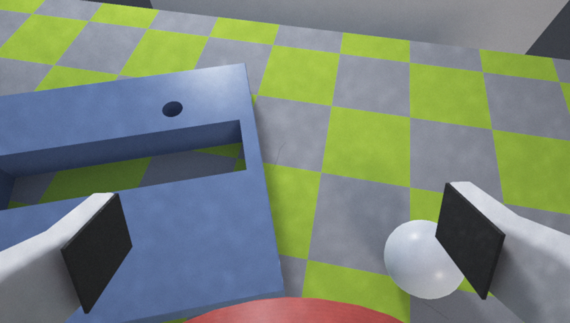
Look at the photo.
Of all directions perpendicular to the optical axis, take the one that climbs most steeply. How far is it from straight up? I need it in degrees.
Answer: 60
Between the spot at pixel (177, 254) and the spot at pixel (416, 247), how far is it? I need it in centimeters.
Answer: 12.0
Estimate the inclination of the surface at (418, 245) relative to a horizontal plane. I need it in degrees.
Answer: 25
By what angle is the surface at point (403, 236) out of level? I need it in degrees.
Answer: 51
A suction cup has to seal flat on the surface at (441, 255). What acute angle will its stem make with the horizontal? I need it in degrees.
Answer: 81
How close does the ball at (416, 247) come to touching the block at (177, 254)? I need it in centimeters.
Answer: 5.6
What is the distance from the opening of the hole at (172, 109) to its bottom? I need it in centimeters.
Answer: 1.3
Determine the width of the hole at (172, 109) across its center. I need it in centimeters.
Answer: 1.4
